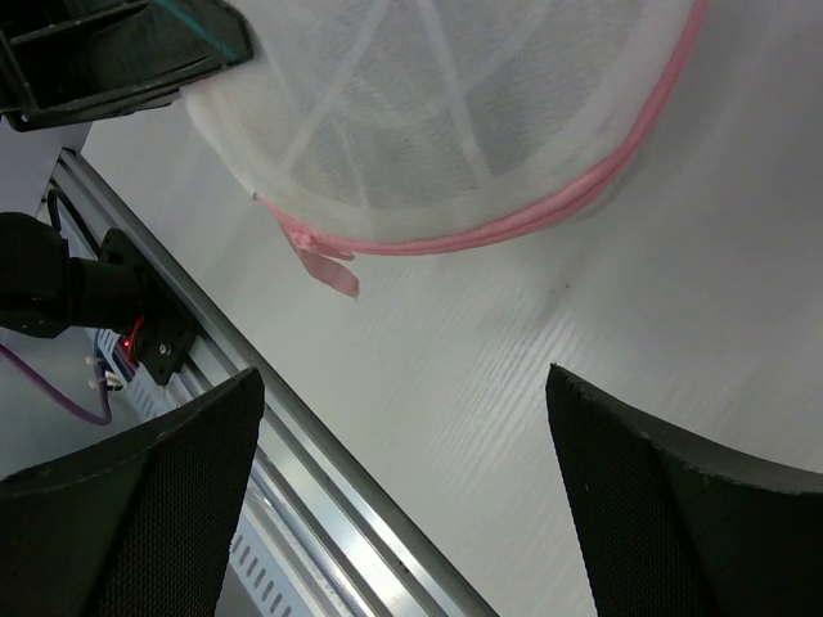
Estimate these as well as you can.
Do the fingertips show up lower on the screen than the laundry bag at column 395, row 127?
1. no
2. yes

2

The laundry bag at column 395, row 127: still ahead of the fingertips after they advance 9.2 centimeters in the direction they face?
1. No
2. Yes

1

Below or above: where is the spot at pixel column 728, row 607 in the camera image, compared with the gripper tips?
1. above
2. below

2

